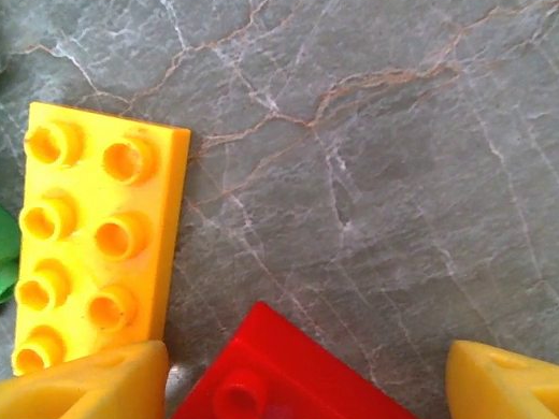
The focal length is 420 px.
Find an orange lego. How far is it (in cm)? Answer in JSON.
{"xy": [99, 218], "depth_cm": 8.8}
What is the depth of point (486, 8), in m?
0.08
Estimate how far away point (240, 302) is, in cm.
9.7
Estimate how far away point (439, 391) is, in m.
0.10
